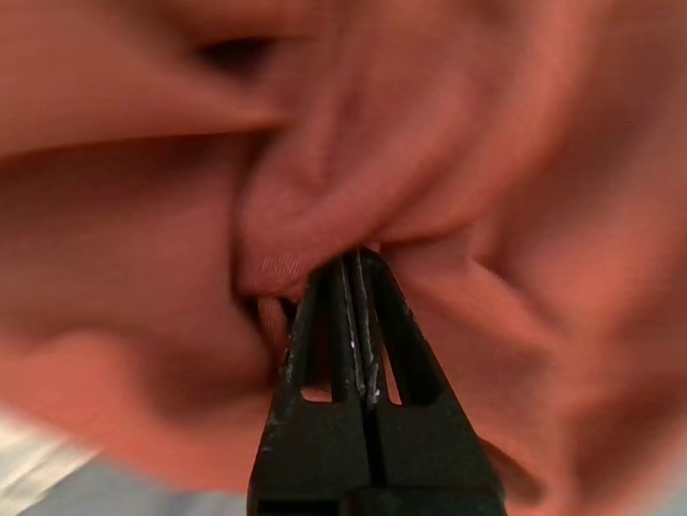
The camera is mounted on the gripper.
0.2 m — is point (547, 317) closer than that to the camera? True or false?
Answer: True.
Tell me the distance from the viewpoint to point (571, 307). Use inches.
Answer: 5.8 in.
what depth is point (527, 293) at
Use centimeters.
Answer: 14.6 cm.
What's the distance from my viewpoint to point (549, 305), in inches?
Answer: 5.8 in.
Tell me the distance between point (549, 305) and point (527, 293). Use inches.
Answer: 0.3 in.
